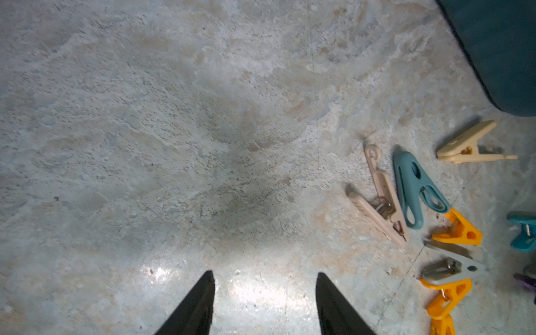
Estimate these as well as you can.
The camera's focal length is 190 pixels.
1. I need to center on the orange peg @ (464, 234). Shift left or right?
Right
2. How far should the end effector advance along its axis to be level with the orange peg @ (464, 234), in m?
Approximately 0.057 meters
